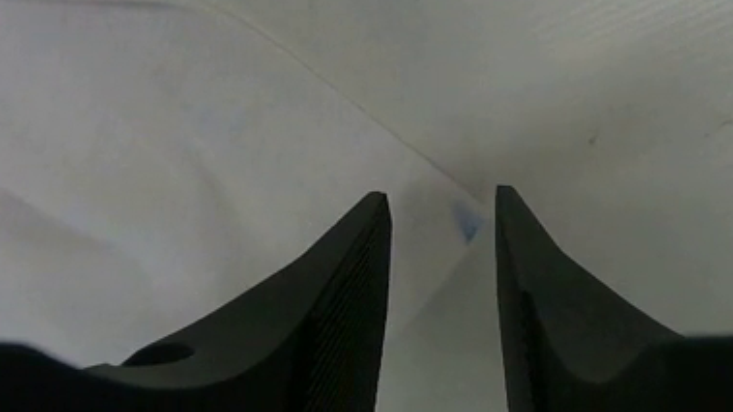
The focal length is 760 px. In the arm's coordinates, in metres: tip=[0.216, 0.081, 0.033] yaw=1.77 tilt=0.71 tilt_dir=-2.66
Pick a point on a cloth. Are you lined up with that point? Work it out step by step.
Cloth: pixel (78, 142)
Going straight down, the gripper lands at: (464, 180)
Offset right in the image ~ -0.097 m
Offset up in the image ~ 0.005 m
Image right, in the arm's axes = (cos(yaw), sin(yaw)) = (cos(1.77), sin(1.77)) = (-0.198, 0.980)
Image up, in the arm's axes = (-sin(yaw), cos(yaw)) = (-0.980, -0.198)
Move = offset right * image right + offset up * image up = -0.097 * (-0.198, 0.980) + 0.005 * (-0.980, -0.198) = (0.014, -0.096) m
Target = tip + move = (0.216, 0.081) + (0.014, -0.096) = (0.230, -0.015) m
Length of the move = sqrt(0.014**2 + (-0.096)**2) = 0.097 m
Lined up (within 0.02 m)? 0.097 >= 0.02, so no
